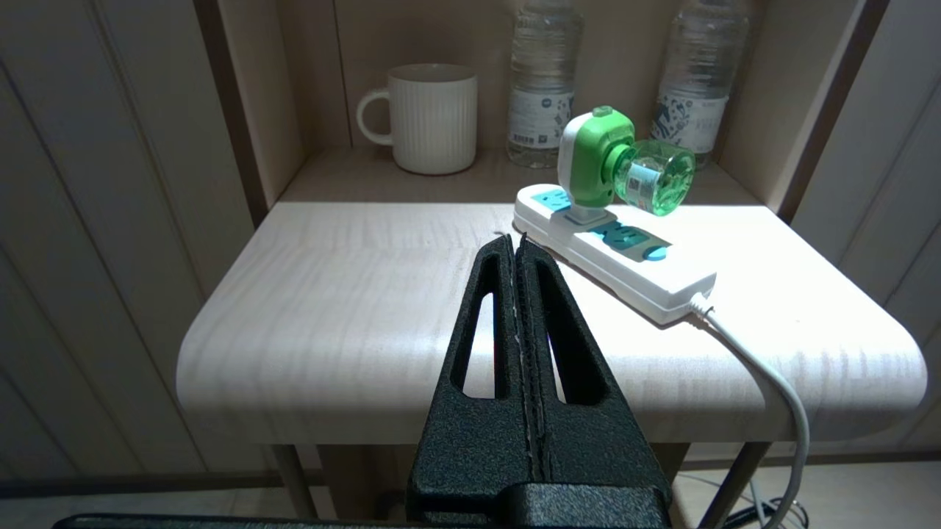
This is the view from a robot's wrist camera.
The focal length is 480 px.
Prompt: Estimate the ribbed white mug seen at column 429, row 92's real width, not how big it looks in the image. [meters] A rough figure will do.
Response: Somewhere near 0.13 m.

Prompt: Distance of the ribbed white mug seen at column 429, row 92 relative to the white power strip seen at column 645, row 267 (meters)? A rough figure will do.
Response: Somewhere around 0.27 m.

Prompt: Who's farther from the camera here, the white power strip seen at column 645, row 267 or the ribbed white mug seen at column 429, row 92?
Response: Farther: the ribbed white mug

